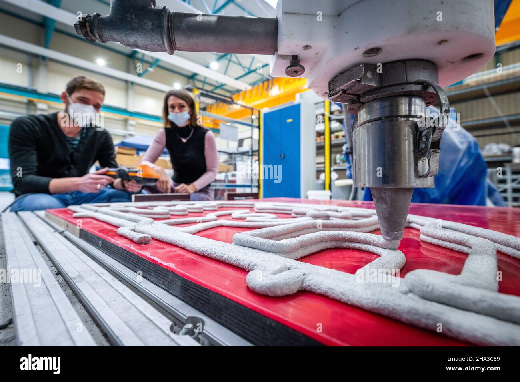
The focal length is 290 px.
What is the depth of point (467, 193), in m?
1.338
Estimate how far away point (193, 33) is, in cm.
53.4
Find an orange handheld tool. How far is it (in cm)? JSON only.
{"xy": [135, 174], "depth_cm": 143.1}
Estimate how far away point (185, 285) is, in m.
0.485
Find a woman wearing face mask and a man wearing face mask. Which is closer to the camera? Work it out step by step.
Woman wearing face mask: at (185, 149), depth ≈ 184.3 cm
Man wearing face mask: at (65, 154), depth ≈ 159.0 cm
Depths: 159.0 < 184.3
Closer: man wearing face mask
